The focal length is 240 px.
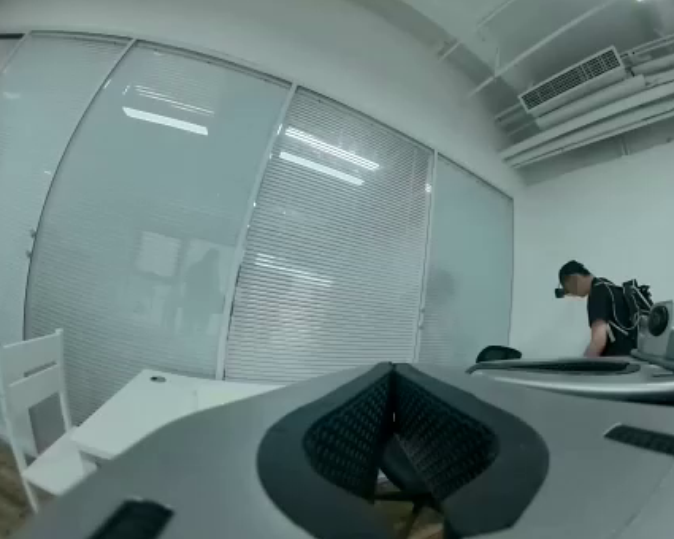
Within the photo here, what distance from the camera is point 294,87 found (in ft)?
3.83

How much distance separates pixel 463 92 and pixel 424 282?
188.4 cm

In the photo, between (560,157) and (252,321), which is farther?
(560,157)

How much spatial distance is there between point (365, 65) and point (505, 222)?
1.76 m

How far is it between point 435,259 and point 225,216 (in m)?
1.24

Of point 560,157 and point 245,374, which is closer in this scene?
point 245,374

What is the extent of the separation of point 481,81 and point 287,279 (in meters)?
2.56

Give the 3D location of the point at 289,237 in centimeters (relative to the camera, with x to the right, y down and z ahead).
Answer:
(-23.6, -15.8, 118.6)

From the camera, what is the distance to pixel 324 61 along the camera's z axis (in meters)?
1.23

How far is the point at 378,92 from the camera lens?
4.486ft

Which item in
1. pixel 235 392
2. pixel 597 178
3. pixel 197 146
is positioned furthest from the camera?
pixel 597 178

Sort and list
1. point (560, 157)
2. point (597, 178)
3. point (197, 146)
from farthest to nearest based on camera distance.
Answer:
point (560, 157), point (597, 178), point (197, 146)

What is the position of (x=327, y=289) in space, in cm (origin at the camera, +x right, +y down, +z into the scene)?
(-5.0, 10.2, 124.0)

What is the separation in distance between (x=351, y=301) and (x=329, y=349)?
10.73 inches

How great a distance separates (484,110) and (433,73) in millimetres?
691

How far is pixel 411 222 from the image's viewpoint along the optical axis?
143.1 centimetres

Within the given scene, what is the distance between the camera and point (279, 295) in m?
1.16

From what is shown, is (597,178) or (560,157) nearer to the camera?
(597,178)

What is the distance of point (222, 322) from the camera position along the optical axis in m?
1.06

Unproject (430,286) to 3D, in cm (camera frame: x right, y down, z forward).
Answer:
(59.3, 11.4, 145.1)

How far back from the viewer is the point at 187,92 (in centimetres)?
98.3

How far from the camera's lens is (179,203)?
3.296 feet

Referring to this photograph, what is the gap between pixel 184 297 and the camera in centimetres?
101.4
